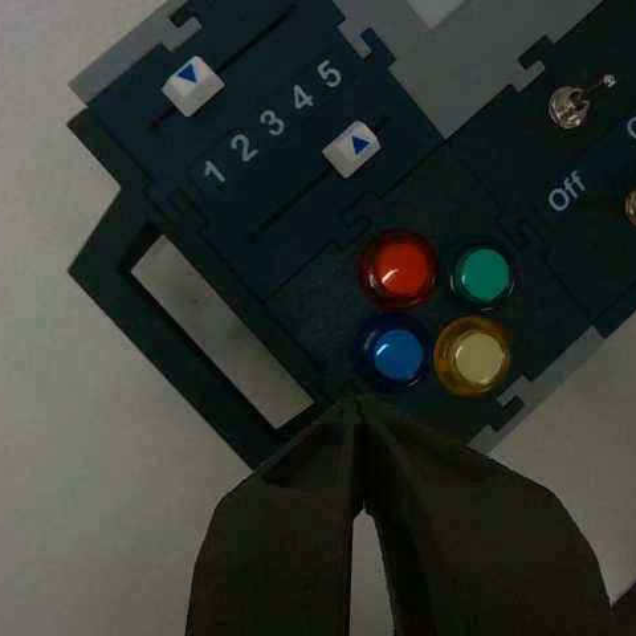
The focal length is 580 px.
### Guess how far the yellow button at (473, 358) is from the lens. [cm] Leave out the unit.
22.6

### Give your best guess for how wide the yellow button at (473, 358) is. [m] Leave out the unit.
0.030

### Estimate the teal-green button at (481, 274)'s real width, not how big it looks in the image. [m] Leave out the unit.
0.024

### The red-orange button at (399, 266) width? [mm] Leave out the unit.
30

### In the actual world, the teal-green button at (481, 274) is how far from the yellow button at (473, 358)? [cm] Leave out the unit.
3.3

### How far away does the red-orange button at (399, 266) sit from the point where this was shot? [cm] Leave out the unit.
22.0

